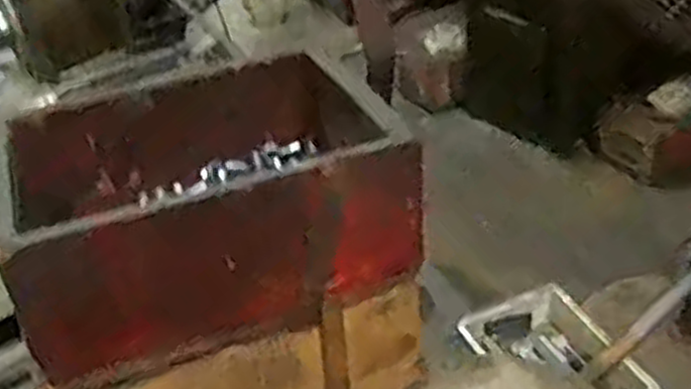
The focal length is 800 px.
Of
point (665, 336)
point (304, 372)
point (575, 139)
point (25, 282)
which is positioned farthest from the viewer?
point (575, 139)

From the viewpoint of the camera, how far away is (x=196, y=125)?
33.87 inches

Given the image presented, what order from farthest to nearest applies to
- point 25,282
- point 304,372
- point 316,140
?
point 316,140, point 304,372, point 25,282

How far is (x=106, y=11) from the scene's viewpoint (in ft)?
4.38

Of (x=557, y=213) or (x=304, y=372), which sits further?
(x=557, y=213)

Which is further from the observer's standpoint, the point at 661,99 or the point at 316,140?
the point at 661,99

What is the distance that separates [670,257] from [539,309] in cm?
183.3

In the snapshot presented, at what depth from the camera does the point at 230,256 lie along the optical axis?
26.00 inches

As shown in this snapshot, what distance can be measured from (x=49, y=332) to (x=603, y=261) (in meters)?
2.23

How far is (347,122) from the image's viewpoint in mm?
872

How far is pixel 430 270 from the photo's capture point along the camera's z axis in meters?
1.00

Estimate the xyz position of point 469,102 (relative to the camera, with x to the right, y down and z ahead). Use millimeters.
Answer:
(436, -326, 2840)

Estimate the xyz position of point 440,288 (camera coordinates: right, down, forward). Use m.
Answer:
(0.117, 0.117, 0.998)

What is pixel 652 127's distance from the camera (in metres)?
2.50

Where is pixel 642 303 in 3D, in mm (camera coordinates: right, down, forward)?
(635, 235, 1762)

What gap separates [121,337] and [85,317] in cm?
3.6

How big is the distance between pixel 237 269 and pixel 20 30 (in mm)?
838

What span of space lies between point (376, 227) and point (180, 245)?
173 millimetres

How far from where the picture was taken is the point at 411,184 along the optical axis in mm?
686

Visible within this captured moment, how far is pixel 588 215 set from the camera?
259.1 cm

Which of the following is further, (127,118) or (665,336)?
(665,336)

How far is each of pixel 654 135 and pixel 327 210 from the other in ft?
6.66

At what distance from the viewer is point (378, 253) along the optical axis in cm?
71.5
